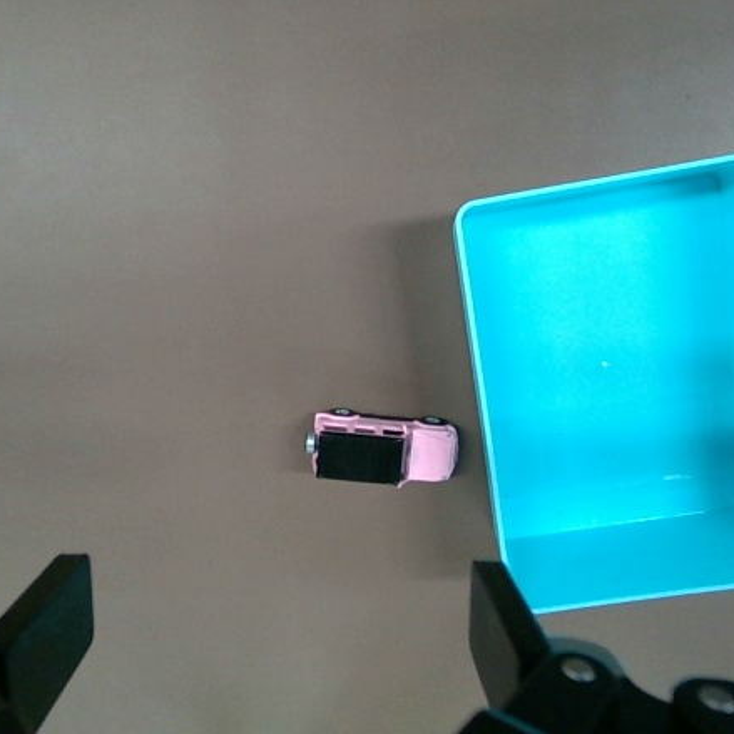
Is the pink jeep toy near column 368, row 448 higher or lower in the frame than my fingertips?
higher
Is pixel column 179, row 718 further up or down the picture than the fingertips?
down
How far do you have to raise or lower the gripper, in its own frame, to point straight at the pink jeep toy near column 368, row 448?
down: 7.6 cm
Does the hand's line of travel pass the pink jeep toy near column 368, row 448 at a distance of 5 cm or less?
no
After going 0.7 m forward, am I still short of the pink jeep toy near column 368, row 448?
no
